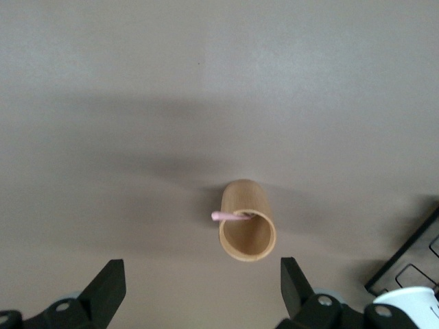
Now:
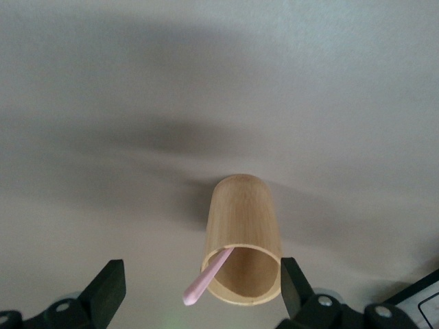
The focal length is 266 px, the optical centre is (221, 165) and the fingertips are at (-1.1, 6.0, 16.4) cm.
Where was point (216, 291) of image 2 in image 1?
[229, 250]
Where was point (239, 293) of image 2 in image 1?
[246, 253]
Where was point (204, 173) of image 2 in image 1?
[212, 182]
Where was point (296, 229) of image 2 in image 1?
[287, 220]
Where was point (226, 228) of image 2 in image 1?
[234, 206]
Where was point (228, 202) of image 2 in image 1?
[234, 193]
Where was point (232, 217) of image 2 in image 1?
[237, 199]
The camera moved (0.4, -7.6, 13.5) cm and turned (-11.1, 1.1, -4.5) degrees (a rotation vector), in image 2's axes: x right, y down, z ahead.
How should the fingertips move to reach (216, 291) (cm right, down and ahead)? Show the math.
In image 1: (229, 250)
Lens distortion: small
Without the rotation = (229, 250) rotated by (11.1, -1.1, 4.5) degrees = (219, 196)
Disparity in y = 196 - 291 = -95 px
Pixels from centre = 196 - 165 = 31 px
Depth = (focal length · move down - pixels from centre · move ahead) / disparity = (266 · (-7.6) - 31 · 13.5) / (-95) = (-2021.6 - 418.5) / (-95) = -2440.1 / (-95) = 25.7 cm
Right of the camera = (x - centre x) · depth / focal length = (216 - 221) · 25.7 / 266 = -0.5 cm
Down from the camera = (y - centre y) · depth / focal length = (291 - 165) · 25.7 / 266 = 12.2 cm
Offset = (right, down, depth) - fingertips = (-0.5, 12.2, 25.7) - (-1.1, 6.0, 16.4) = (0.6, 6.2, 9.3) cm
Would the fingertips close on that exact spot? no
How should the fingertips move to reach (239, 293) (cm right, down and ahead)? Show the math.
In image 1: (246, 253)
Lens distortion: small
Without the rotation = (246, 253) rotated by (11.1, -1.1, 4.5) degrees = (235, 200)
Disparity in y = 200 - 293 = -93 px
Pixels from centre = 200 - 165 = 35 px
Depth = (focal length · move down - pixels from centre · move ahead) / disparity = (266 · (-7.6) - 35 · 13.5) / (-93) = (-2021.6 - 472.5) / (-93) = -2494.1 / (-93) = 26.8 cm
Right of the camera = (x - centre x) · depth / focal length = (239 - 221) · 26.8 / 266 = 1.8 cm
Down from the camera = (y - centre y) · depth / focal length = (293 - 165) · 26.8 / 266 = 12.9 cm
Offset = (right, down, depth) - fingertips = (1.8, 12.9, 26.8) - (-1.1, 6.0, 16.4) = (2.9, 6.9, 10.4) cm
Would the fingertips close on that exact spot? no
